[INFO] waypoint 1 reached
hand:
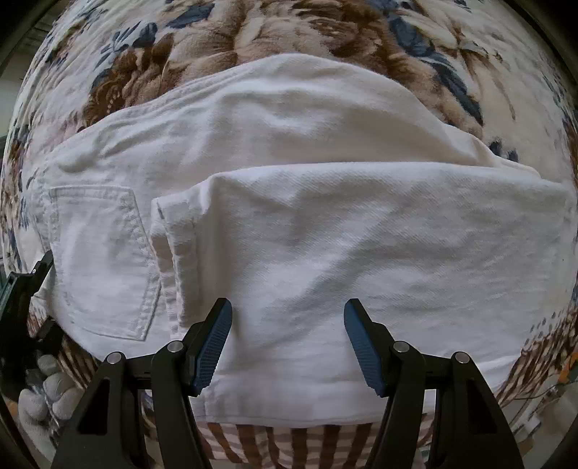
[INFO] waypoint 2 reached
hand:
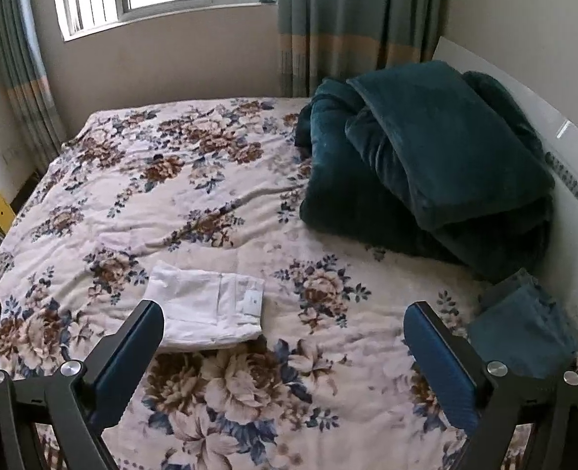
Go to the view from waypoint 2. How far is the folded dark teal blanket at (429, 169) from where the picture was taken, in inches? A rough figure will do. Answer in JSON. {"answer_in": 27}
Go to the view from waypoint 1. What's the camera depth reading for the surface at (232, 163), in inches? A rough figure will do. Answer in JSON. {"answer_in": 5}
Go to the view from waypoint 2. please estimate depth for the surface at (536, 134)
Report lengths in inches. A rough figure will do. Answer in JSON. {"answer_in": 29}
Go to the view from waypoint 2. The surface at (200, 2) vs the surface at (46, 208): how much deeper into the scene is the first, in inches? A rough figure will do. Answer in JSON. {"answer_in": 16}
